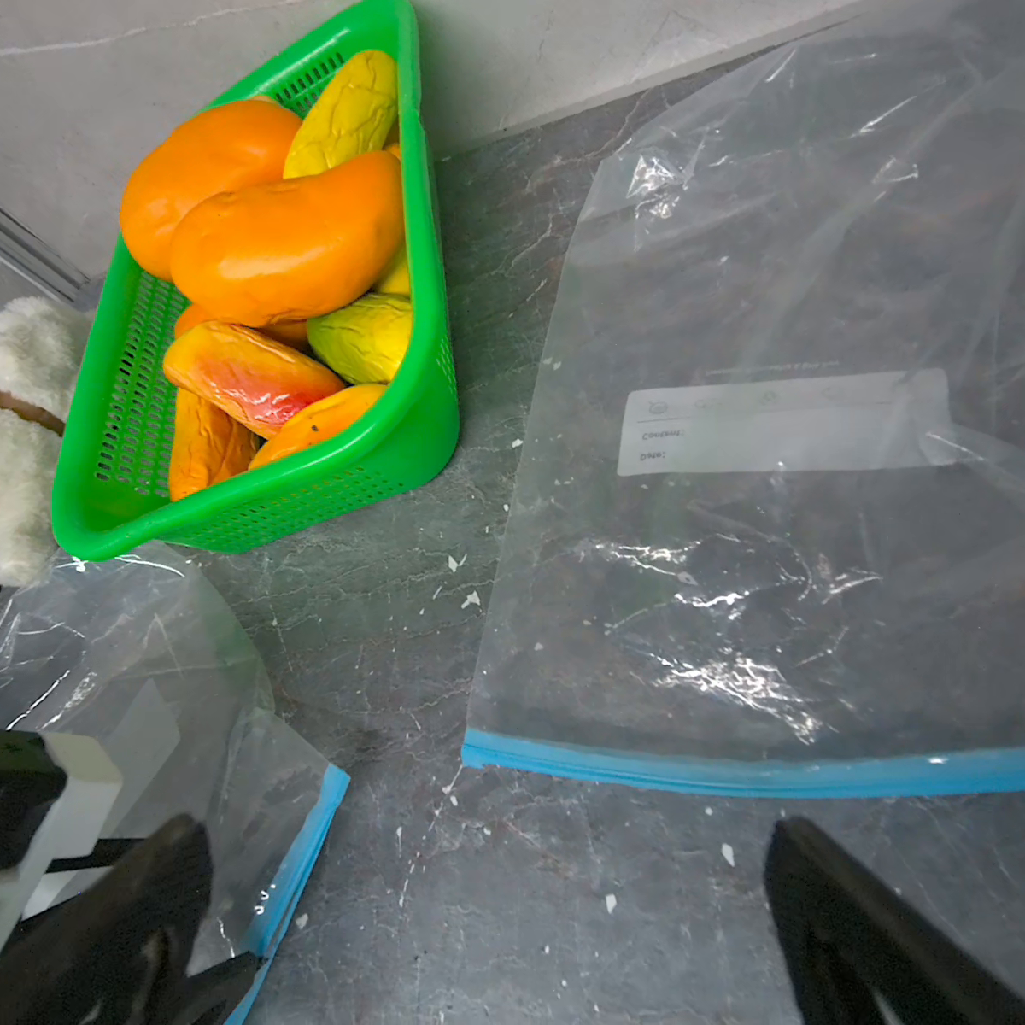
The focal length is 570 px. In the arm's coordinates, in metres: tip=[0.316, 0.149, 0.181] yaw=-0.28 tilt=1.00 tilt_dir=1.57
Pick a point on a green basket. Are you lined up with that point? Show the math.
Green basket: pixel (131, 389)
Where the gripper would land, going straight down: (665, 839)
Gap right in the image: about -0.318 m
Gap up in the image: about 0.254 m
Image right, in the arm's axes = (cos(yaw), sin(yaw)) = (cos(-0.28), sin(-0.28)) = (0.961, -0.276)
Image up, in the arm's axes = (-sin(yaw), cos(yaw)) = (0.276, 0.961)
Move = gap right * image right + gap up * image up = -0.318 * (0.961, -0.276) + 0.254 * (0.276, 0.961) = (-0.235, 0.332) m
Goal = tip + move = (0.316, 0.149) + (-0.235, 0.332) = (0.081, 0.481) m
Length of the move = sqrt((-0.235)^2 + 0.332^2) = 0.407 m
Lined up (within 0.02 m)? 0.407 >= 0.02, so no
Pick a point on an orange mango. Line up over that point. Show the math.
Orange mango: pixel (245, 371)
Where the gripper would land, going straight down: (665, 839)
Gap right in the image: about -0.214 m
Gap up in the image: about 0.238 m
Image right, in the arm's axes = (cos(yaw), sin(yaw)) = (cos(-0.28), sin(-0.28)) = (0.961, -0.276)
Image up, in the arm's axes = (-sin(yaw), cos(yaw)) = (0.276, 0.961)
Move = gap right * image right + gap up * image up = -0.214 * (0.961, -0.276) + 0.238 * (0.276, 0.961) = (-0.140, 0.288) m
Goal = tip + move = (0.316, 0.149) + (-0.140, 0.288) = (0.176, 0.437) m
Length of the move = sqrt((-0.140)^2 + 0.288^2) = 0.320 m
Lined up already (within 0.02 m)? 0.320 >= 0.02, so no
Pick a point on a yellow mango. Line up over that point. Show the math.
Yellow mango: pixel (348, 125)
Where the gripper would land, going straight down: (665, 839)
Gap right in the image: about -0.135 m
Gap up in the image: about 0.376 m
Image right, in the arm's axes = (cos(yaw), sin(yaw)) = (cos(-0.28), sin(-0.28)) = (0.961, -0.276)
Image up, in the arm's axes = (-sin(yaw), cos(yaw)) = (0.276, 0.961)
Move = gap right * image right + gap up * image up = -0.135 * (0.961, -0.276) + 0.376 * (0.276, 0.961) = (-0.026, 0.399) m
Goal = tip + move = (0.316, 0.149) + (-0.026, 0.399) = (0.290, 0.548) m
Length of the move = sqrt((-0.026)^2 + 0.399^2) = 0.400 m
Lined up already (within 0.02 m)? 0.400 >= 0.02, so no
